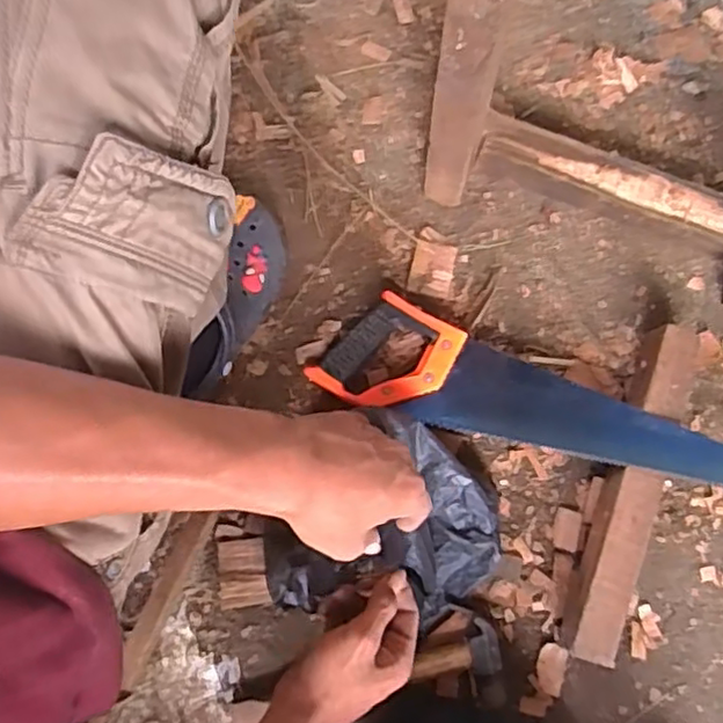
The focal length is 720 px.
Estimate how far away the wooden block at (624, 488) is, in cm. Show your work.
Edges: (681, 325), (583, 660)
Actual size ~ 32.9 cm
Apparent size = sqrt((681 - 583)**2 + (660 - 325)**2) = 349 px
Distance from the camera = focal length * actual size / apparent size = 720 * 32.9 / 349 = 67.9 cm
